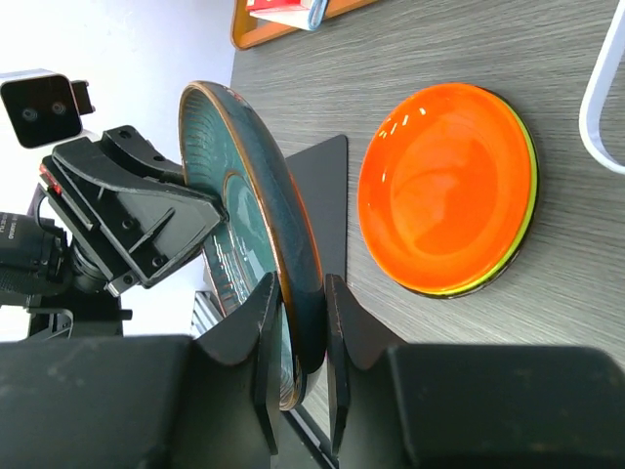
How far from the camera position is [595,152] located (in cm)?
12.2

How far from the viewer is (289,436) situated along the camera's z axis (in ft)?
1.53

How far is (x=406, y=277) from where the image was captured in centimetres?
29.6

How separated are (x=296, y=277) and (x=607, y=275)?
0.20 m

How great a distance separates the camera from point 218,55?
0.72m

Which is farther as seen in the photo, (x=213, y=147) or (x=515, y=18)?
(x=515, y=18)

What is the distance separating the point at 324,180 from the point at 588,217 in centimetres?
27.5

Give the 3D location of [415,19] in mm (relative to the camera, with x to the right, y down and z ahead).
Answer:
(91, -193, 340)

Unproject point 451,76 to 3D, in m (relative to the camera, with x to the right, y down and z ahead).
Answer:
(0.111, -0.126, 0.305)

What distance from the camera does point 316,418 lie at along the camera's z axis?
439mm

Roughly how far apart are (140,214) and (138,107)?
0.54 m

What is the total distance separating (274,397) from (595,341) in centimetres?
21.4

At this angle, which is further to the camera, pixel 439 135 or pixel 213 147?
pixel 439 135

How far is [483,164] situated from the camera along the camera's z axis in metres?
0.26

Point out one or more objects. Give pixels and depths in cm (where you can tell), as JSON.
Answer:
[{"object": "dark teal plate", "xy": [254, 195]}, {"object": "black mat", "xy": [327, 195], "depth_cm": 43.8}]

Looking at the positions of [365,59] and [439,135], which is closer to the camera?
[439,135]

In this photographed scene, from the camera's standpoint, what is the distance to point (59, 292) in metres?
0.30

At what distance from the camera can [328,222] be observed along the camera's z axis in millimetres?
436
